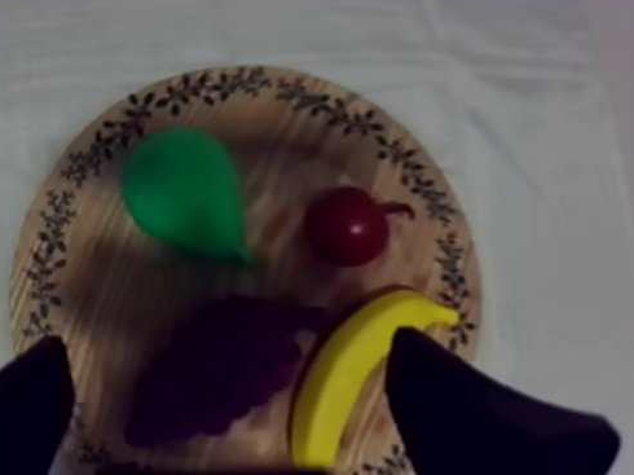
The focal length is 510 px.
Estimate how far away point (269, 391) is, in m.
0.259
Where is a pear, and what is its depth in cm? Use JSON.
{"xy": [184, 193], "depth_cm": 25.4}
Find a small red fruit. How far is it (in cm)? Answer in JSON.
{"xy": [348, 227], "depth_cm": 27.9}
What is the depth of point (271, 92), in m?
0.317
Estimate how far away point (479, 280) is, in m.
0.321
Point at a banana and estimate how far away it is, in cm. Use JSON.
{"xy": [352, 377], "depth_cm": 27.7}
